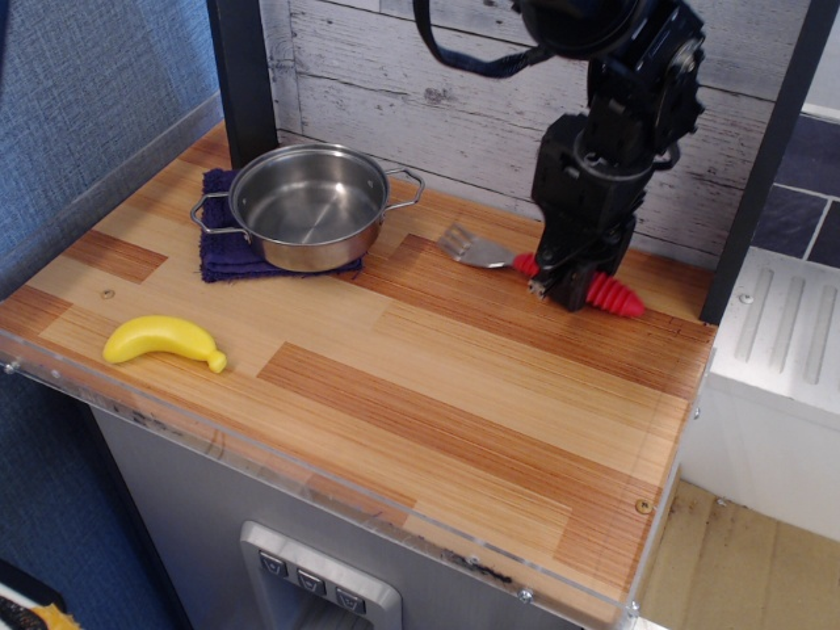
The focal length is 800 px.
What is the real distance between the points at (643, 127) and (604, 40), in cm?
9.4
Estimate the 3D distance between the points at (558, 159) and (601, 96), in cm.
4.7
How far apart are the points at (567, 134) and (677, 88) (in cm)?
7.1
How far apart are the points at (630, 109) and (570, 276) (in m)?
0.104
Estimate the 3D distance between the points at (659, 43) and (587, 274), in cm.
14.9
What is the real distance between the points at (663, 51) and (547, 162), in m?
0.103
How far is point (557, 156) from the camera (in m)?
0.412
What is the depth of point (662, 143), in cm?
37.8
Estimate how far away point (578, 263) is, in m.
0.434
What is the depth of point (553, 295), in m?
0.478
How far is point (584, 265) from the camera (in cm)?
43.4
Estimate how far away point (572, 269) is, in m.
0.435
